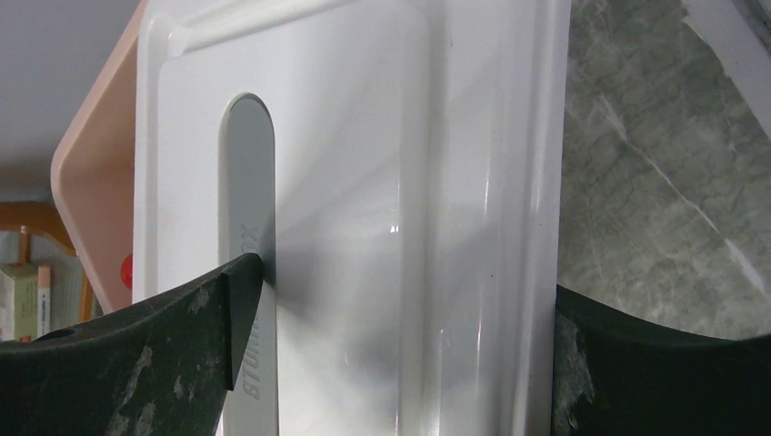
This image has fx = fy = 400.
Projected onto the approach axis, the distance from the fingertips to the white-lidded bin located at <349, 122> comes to 2.0 centimetres.
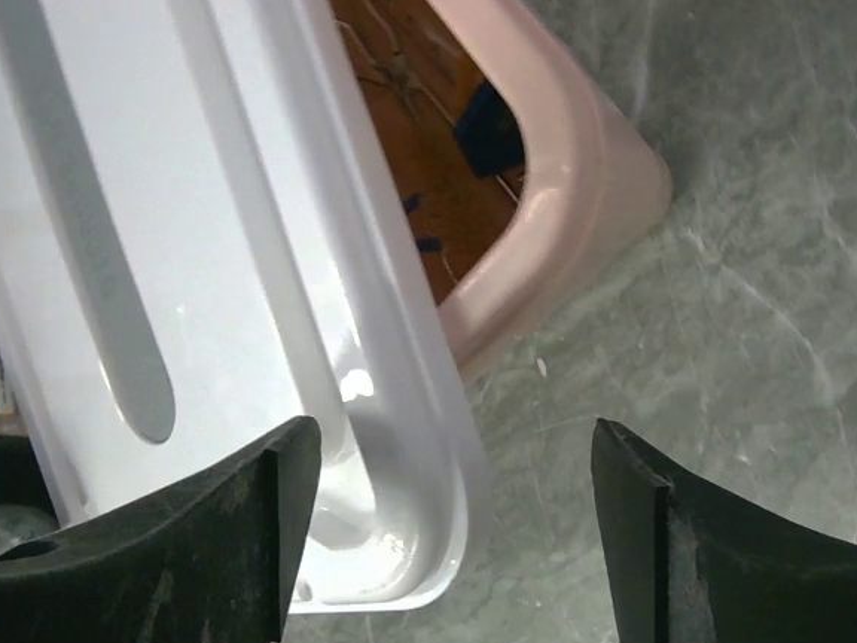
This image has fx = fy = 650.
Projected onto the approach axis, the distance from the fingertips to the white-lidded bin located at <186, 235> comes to 5.3 centimetres.
